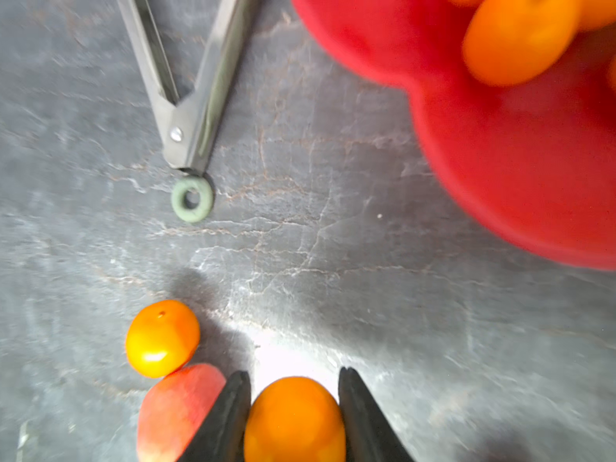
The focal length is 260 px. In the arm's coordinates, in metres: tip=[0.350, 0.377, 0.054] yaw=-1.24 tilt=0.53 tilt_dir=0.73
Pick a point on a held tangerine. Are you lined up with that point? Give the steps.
Held tangerine: at (294, 422)
Spot straight below the gripper: (290, 382)
Gap right in the picture ≈ 0.006 m
Gap up in the picture ≈ 0.001 m
Picture right, in the arm's axes = (cos(yaw), sin(yaw)) = (cos(-1.24), sin(-1.24)) = (0.325, -0.946)
Picture up, in the arm's axes = (-sin(yaw), cos(yaw)) = (0.946, 0.325)
Move = gap right · picture right + gap up · picture up = 0.006 · (0.325, -0.946) + 0.001 · (0.946, 0.325) = (0.003, -0.005) m
Goal = tip + move = (0.350, 0.377) + (0.003, -0.005) = (0.353, 0.372) m
Length of the move = √(0.003² + (-0.005)²) = 0.006 m
Lined up (within 0.02 m)? 0.006 < 0.02, so yes
